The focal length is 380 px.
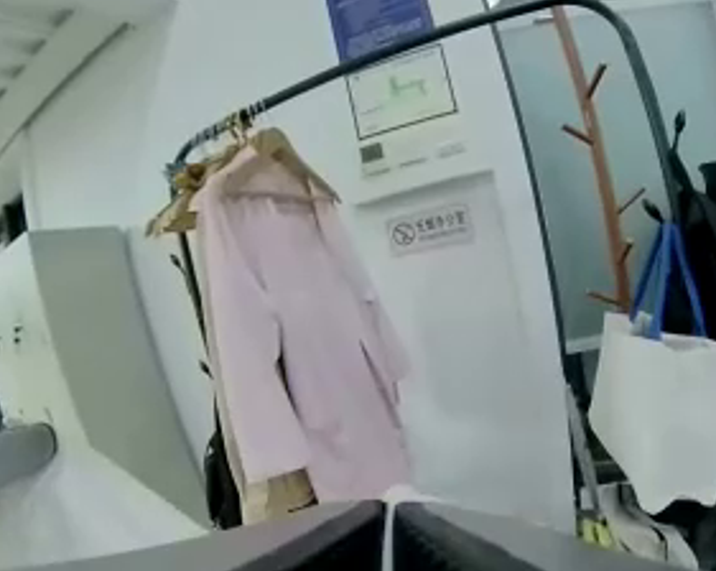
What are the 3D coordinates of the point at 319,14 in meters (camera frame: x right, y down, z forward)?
(-0.133, -0.863, 1.103)

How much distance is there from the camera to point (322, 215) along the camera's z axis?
91.0 cm

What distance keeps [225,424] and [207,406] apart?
3.370 ft

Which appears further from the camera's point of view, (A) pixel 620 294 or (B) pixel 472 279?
(B) pixel 472 279

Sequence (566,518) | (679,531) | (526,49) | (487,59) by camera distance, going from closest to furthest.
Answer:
(679,531), (487,59), (566,518), (526,49)

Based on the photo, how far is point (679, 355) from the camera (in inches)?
17.42

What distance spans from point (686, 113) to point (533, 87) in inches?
22.32

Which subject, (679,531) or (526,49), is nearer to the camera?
(679,531)

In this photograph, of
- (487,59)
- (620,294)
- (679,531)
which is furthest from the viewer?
(487,59)

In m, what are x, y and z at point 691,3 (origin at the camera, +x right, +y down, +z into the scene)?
(1.196, -1.076, 0.955)

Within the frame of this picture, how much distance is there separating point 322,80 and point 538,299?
0.788m

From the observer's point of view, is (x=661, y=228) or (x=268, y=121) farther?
(x=268, y=121)

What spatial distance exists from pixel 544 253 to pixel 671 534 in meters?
0.744

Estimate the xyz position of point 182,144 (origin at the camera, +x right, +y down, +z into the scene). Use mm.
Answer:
(-669, -538, 1379)

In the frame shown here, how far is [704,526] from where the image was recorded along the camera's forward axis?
47.5 cm

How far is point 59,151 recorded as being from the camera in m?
1.696

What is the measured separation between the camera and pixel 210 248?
0.596 metres

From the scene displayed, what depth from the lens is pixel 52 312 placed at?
1.179 meters

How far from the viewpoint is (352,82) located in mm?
1094

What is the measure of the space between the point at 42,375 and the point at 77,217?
82.6cm

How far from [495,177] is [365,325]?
53.8 centimetres

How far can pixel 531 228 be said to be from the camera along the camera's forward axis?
0.992 m

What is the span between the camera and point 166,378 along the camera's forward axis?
1.589 metres
